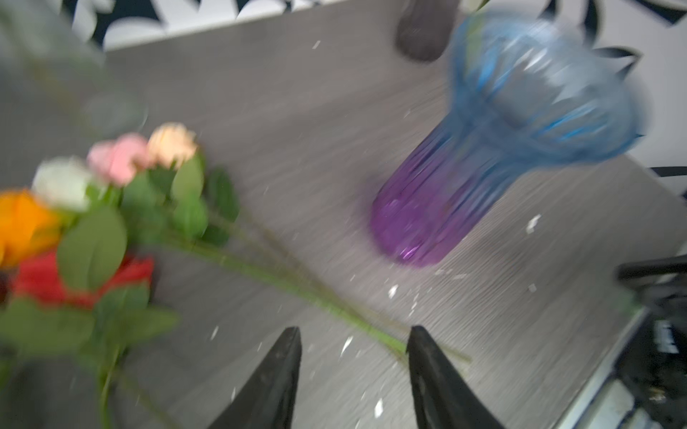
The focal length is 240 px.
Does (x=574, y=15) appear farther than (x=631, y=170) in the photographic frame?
Yes

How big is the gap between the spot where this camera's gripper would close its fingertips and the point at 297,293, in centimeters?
18.8

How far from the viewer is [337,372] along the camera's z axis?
243mm

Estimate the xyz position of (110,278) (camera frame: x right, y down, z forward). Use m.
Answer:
(-0.219, 0.063, 0.217)

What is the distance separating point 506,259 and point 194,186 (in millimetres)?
393

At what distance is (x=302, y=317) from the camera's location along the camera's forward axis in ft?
0.849

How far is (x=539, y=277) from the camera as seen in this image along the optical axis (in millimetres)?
317

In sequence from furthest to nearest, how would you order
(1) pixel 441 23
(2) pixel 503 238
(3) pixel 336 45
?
(3) pixel 336 45 → (1) pixel 441 23 → (2) pixel 503 238

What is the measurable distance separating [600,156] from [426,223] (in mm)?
122

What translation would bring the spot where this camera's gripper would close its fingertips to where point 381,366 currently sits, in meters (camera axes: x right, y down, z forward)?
(0.031, 0.108, 0.157)

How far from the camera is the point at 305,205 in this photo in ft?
1.022

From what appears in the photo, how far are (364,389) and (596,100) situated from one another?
0.280 m

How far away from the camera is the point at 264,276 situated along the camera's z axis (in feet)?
0.880

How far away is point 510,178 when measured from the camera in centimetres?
15.7

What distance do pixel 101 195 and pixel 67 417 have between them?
18.0 cm

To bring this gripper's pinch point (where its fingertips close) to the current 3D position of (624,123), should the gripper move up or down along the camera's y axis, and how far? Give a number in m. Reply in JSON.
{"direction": "up", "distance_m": 0.090}

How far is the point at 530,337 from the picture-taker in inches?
11.19

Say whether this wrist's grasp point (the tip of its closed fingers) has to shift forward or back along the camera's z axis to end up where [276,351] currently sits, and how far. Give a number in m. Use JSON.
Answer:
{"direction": "back", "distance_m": 0.017}

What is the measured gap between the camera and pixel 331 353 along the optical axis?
249mm

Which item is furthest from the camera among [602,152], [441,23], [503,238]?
[441,23]

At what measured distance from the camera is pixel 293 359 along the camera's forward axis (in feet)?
0.284

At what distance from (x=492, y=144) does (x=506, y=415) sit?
0.904 ft

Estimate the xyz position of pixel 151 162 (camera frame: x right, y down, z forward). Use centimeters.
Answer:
(-21.8, -4.3, 25.9)

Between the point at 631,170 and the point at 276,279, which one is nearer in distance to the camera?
the point at 276,279

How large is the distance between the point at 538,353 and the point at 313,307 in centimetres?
26.4

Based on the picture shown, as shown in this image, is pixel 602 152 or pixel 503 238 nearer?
pixel 602 152

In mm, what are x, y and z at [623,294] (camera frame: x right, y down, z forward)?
(367, 113, 323)
